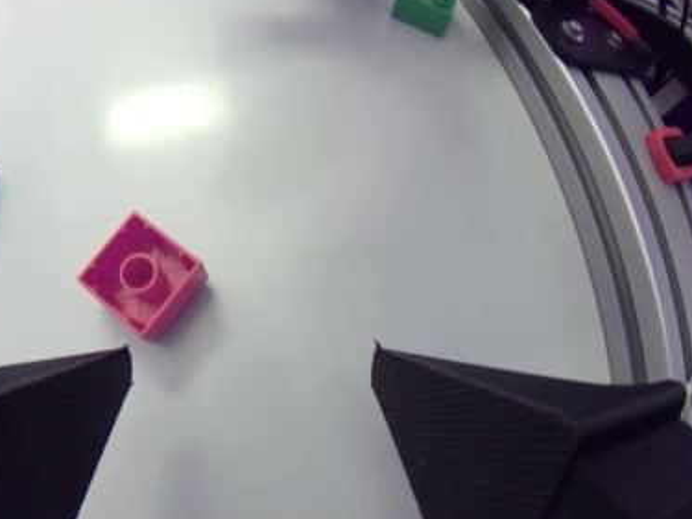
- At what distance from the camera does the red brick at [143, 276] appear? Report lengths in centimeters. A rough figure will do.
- 13 centimeters
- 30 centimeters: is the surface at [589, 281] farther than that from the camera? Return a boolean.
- false
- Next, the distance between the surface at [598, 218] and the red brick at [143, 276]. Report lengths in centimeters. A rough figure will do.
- 20 centimeters
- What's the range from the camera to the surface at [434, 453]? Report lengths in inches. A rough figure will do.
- 3 inches
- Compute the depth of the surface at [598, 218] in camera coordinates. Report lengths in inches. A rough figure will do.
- 7 inches
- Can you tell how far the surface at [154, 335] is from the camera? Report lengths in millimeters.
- 127 millimeters
